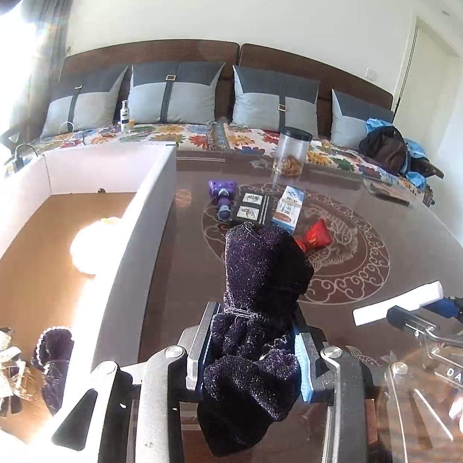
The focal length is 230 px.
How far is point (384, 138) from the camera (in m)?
1.188
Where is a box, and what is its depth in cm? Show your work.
Position in the image: (286, 215)
Edges: (277, 205), (299, 212)
Apparent size = √((299 - 277)² + (212 - 205)²) = 23 px
Real size ≈ 4.2 cm
Distance = focal length × real size / apparent size = 230 × 4.2 / 23 = 42.0 cm
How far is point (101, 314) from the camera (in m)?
0.119
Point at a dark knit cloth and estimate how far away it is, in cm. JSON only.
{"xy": [251, 382], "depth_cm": 7.9}
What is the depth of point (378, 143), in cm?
121.1
